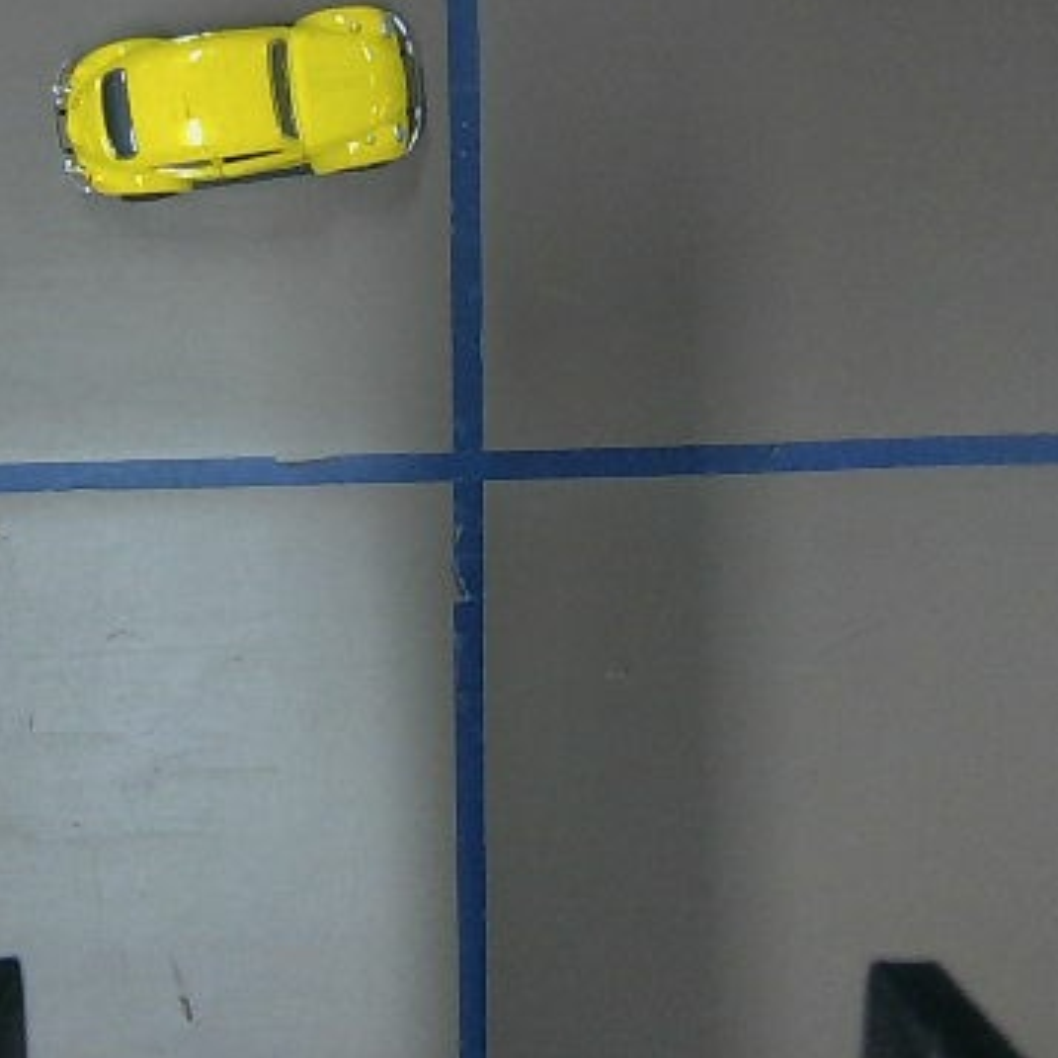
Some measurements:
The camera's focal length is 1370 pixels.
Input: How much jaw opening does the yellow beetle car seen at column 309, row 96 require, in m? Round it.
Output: 0.04 metres
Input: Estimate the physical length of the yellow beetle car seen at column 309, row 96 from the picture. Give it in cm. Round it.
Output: 11 centimetres
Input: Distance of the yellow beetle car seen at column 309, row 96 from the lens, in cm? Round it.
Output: 41 centimetres
